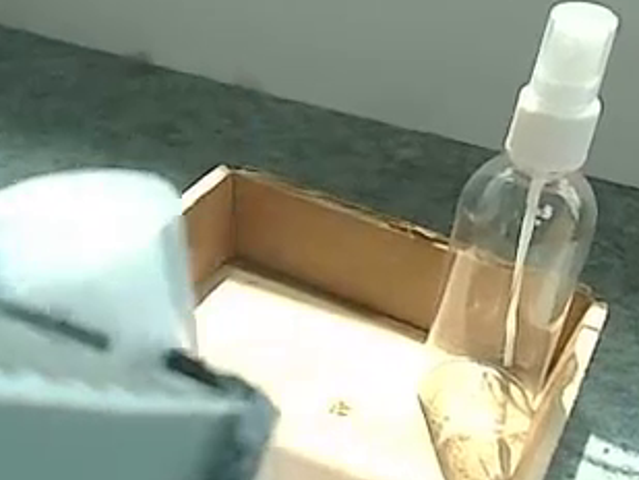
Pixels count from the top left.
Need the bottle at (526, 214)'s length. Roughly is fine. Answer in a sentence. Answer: It's 15 centimetres long.
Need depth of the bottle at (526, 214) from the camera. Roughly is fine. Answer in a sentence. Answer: The camera is 27 centimetres from the bottle at (526, 214).
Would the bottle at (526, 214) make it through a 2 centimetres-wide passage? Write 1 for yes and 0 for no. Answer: 0
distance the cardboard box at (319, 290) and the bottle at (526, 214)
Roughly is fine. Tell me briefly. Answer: About 12 centimetres apart.
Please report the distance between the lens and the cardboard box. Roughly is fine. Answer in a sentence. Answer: Its depth is about 37 centimetres.
